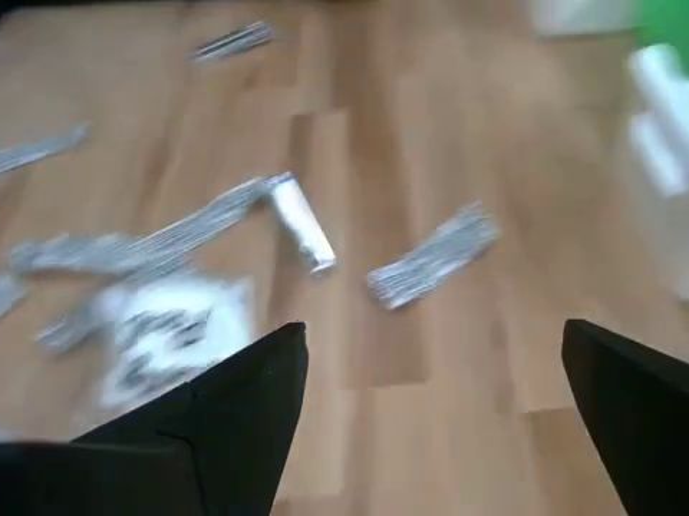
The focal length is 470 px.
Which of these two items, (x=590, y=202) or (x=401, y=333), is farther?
(x=590, y=202)

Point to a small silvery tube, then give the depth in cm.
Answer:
[302,231], 29.1 cm

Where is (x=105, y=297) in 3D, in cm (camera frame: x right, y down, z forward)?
(-13.5, 2.2, 28.1)

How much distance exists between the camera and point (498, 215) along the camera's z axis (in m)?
0.291

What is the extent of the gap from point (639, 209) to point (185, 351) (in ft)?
0.861

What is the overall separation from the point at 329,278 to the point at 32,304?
174mm

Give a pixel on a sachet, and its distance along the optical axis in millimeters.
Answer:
[434, 255], 274 millimeters

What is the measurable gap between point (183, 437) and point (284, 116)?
0.347 m

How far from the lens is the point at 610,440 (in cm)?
8.2

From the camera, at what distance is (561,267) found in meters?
0.261

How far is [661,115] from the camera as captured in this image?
219 mm

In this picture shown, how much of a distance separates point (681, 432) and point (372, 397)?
17.7cm

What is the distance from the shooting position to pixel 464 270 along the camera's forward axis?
0.269 metres

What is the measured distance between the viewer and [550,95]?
0.359 m

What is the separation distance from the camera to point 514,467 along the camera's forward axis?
0.201 m

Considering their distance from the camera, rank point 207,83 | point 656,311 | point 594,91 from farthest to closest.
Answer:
point 207,83
point 594,91
point 656,311

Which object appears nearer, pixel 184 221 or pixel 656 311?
pixel 656 311

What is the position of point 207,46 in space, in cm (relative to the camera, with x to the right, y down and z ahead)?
(-12.9, -20.2, 45.8)

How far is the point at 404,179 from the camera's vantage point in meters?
0.320
